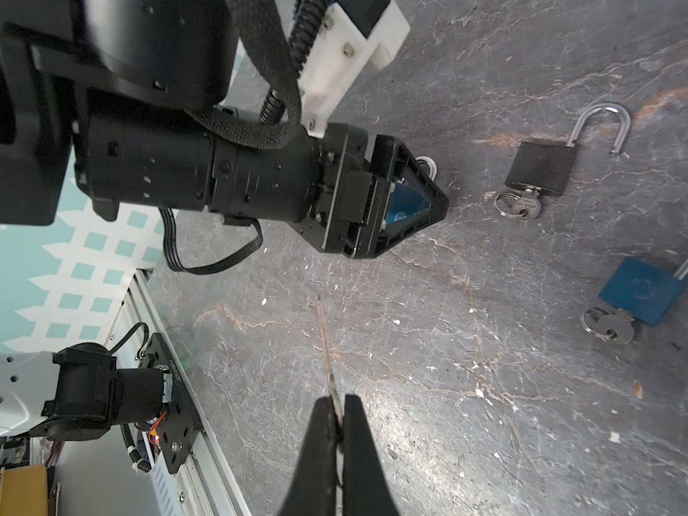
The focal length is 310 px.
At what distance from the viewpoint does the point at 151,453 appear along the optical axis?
0.434 m

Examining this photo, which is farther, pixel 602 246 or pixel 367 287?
pixel 367 287

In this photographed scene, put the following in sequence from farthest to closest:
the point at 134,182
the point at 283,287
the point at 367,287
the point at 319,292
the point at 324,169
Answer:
the point at 283,287 → the point at 319,292 → the point at 367,287 → the point at 324,169 → the point at 134,182

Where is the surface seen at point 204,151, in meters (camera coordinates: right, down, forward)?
(-0.066, -0.048, 0.144)

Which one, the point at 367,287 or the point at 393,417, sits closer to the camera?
the point at 393,417

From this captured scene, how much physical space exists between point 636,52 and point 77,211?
749mm

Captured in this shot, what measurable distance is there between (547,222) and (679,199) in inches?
2.28

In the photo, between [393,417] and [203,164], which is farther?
[393,417]

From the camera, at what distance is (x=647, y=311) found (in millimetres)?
156

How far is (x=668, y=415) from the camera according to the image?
151 mm

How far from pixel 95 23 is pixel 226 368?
1.126 feet

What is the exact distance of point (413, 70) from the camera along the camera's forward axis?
0.293 m

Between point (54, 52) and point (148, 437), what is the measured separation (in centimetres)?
48.4

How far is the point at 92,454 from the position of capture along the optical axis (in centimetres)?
55.7

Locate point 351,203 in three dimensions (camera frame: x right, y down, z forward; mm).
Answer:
(4, -28, 165)

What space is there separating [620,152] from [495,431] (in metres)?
0.173

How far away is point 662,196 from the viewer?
0.167 meters

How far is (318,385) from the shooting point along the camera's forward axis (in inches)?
11.14

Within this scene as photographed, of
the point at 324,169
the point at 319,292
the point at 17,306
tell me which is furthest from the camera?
the point at 17,306

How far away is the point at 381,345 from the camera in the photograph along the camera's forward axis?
9.91 inches

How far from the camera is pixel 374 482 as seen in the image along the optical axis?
0.212ft

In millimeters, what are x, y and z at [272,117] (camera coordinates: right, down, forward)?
(-34, -62, 142)

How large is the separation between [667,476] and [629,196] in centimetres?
13.0
